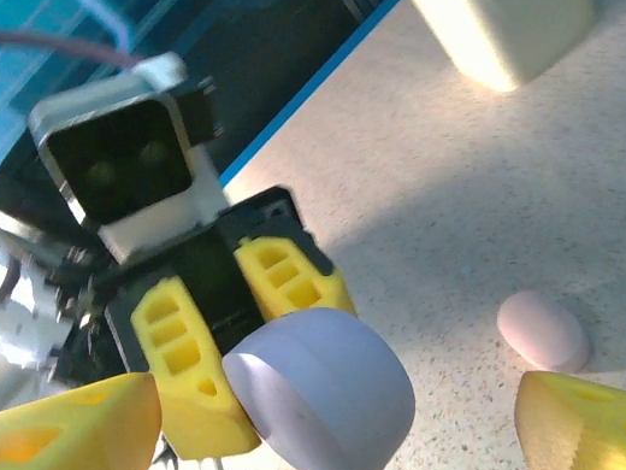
The distance from the camera to the surface at 347,407 comes out to 4 inches.
The distance of the surface at 430,129 from the surface at 347,407 is about 18 inches.
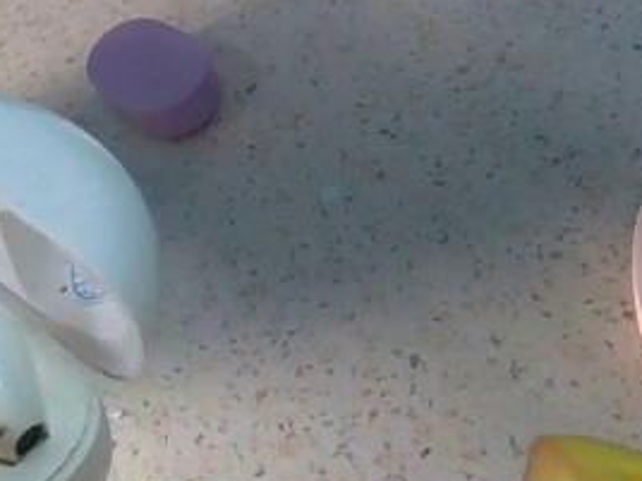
The distance from the camera to the surface at 626,477 comes out to 3 inches.
The distance of the surface at 1,254 from the surface at 638,125 is about 11 inches.
